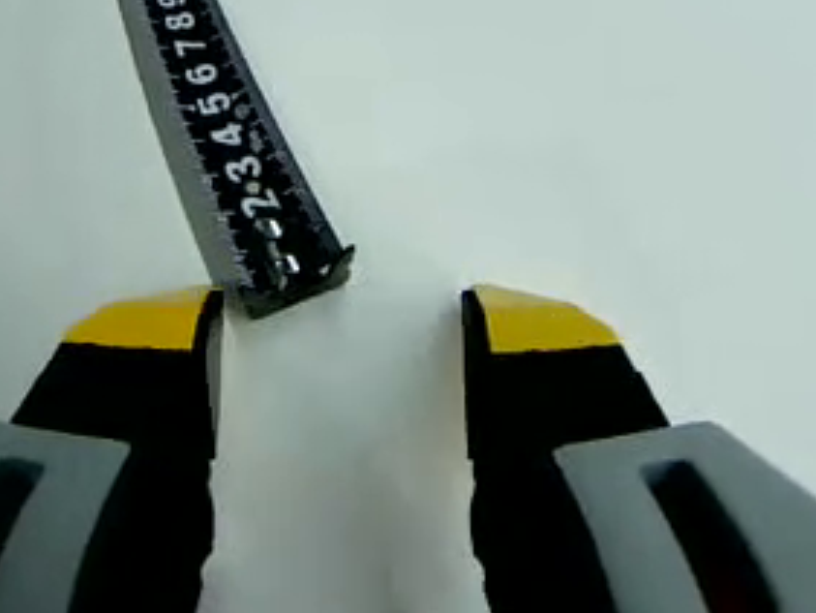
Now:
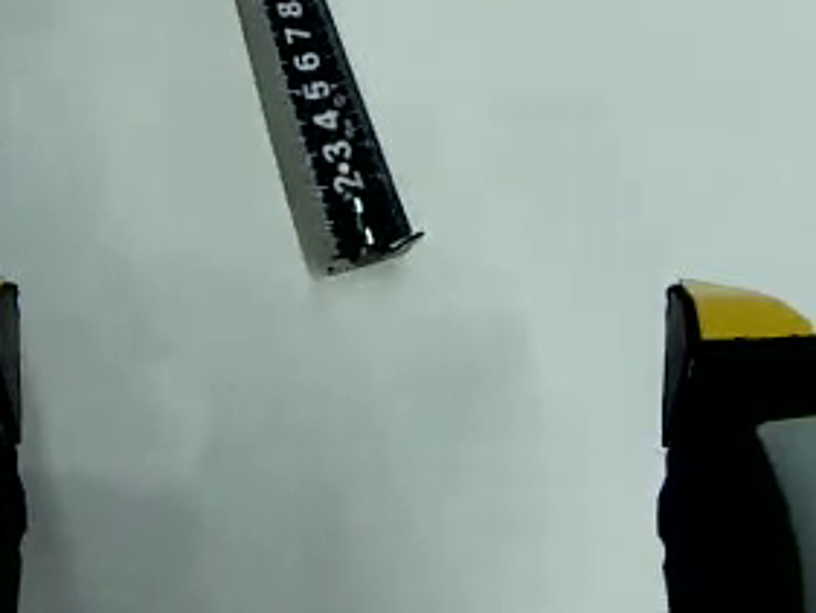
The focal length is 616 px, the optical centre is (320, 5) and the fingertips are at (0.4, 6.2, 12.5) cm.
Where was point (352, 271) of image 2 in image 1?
[285, 309]
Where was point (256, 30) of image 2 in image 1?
[144, 46]
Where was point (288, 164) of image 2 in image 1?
[188, 189]
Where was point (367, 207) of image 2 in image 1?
[285, 230]
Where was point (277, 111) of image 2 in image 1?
[169, 130]
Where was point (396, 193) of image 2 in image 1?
[318, 207]
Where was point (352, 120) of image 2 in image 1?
[258, 131]
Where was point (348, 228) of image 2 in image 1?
[263, 257]
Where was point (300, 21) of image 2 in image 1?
[192, 32]
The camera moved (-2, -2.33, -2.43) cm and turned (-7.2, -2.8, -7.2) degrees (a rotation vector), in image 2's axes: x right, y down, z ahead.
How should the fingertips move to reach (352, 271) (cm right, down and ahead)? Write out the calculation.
Same point in image 1: (285, 309)
Lens distortion: too large to triangulate
Estimated depth ~ 16.2 cm
Right of the camera ~ 0.9 cm
Down from the camera ~ 7.5 cm
Offset = (right, down, depth) - fingertips = (0.9, 7.5, 16.2) - (0.4, 6.2, 12.5) = (0.5, 1.3, 3.7) cm
Between the fingers? no
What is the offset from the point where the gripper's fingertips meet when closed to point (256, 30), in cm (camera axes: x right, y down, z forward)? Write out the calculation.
Same point in image 1: (144, 46)
Lens distortion: small
With the camera's turn undone = (144, 46) rotated by (7.2, 2.8, 7.2) degrees = (177, -52)
Disparity in y = -52 - 30 = -82 px
Pixels from centre = -52 - 5 = -57 px
Depth = (focal length * move down - pixels from centre * move ahead) / disparity = (616 * (-2.33) - (-57) * (-2.43)) / (-82) = (-1435.28 - 138.51) / (-82) = -1573.79 / (-82) = 19.2 cm
Right of the camera = (x - centre x) * depth / focal length = (256 - 320) * 19.2 / 616 = -2.0 cm
Down from the camera = (y - centre y) * depth / focal length = (30 - 5) * 19.2 / 616 = 0.8 cm
Offset = (right, down, depth) - fingertips = (-2.0, 0.8, 19.2) - (0.4, 6.2, 12.5) = (-2.4, -5.4, 6.7) cm
Between the fingers? no
